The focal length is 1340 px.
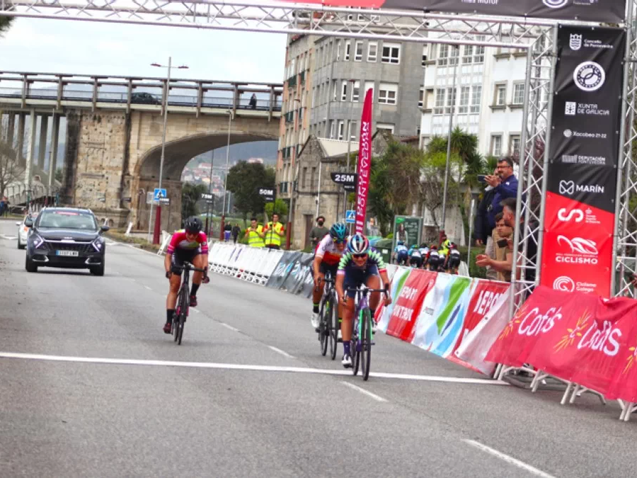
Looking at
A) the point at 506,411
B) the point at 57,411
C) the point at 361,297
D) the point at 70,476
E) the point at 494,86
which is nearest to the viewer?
the point at 70,476

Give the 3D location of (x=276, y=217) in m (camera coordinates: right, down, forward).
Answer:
(-1.44, -0.75, 45.82)

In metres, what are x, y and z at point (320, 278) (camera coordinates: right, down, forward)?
(0.03, 0.48, 16.29)

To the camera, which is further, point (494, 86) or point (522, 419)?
point (494, 86)

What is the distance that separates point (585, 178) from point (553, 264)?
1174 mm

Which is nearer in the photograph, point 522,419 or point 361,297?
point 522,419

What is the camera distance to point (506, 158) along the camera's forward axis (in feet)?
58.7

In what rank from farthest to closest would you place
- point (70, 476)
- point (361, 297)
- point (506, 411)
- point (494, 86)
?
point (494, 86), point (361, 297), point (506, 411), point (70, 476)

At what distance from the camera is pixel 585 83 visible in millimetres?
17180

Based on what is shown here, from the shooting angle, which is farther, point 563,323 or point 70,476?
point 563,323

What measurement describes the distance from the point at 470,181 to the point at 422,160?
10.6 ft

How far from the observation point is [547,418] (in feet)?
39.7

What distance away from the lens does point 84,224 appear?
113 ft

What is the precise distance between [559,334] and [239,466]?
6.62m

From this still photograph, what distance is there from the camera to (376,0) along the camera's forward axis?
1824 cm

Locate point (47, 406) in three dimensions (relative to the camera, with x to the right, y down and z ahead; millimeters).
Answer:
(-2173, 1343, 10678)

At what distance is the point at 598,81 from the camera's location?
678 inches

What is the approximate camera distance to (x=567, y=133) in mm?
17127

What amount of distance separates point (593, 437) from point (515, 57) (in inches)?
2357

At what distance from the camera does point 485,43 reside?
17.8 meters

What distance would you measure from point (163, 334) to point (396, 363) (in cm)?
366

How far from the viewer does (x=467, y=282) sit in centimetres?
1797

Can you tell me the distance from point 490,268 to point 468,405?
21.9 feet
